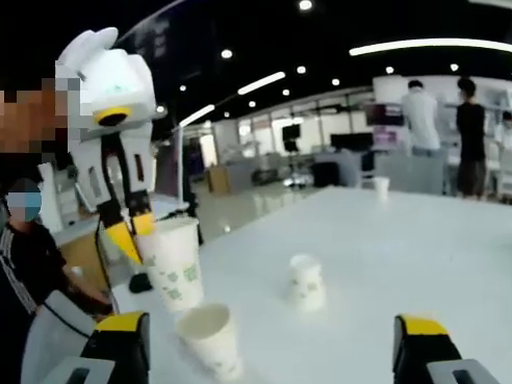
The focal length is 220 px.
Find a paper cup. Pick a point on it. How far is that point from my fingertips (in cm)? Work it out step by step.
Where the fingertips would meet: pixel (287, 309), depth ≈ 12.8 cm
Paper cup: pixel (307, 288), depth ≈ 36.1 cm
Ahead = object depth - fingertip depth = 36.1 - 12.8 = 23.3 cm
Right of the fingertips ≈ 5.5 cm
Down from the fingertips ≈ 6.3 cm
Distance = √(ahead² + right² + down²) = √(23.3² + 5.5² + 6.3²) = 24.8 cm
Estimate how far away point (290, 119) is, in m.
5.34
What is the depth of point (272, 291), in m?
0.44
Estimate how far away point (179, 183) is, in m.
0.62
